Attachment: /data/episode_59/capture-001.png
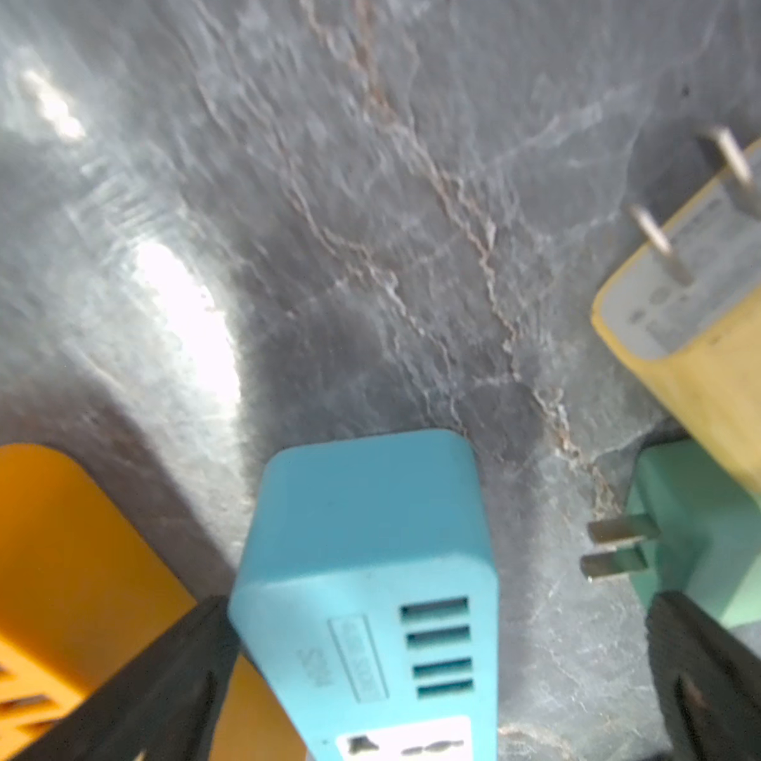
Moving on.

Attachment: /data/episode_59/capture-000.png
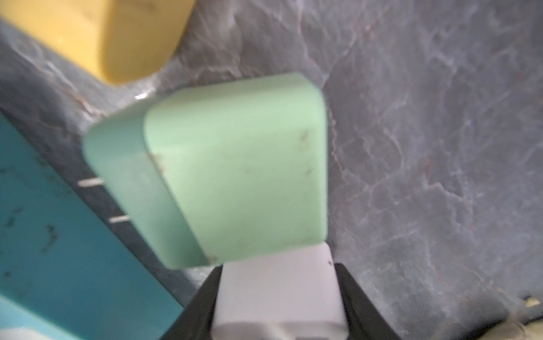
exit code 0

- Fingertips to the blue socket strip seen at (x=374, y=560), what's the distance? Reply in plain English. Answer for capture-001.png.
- Close to 32 millimeters.
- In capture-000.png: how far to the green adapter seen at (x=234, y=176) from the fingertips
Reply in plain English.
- About 76 millimeters from the green adapter seen at (x=234, y=176).
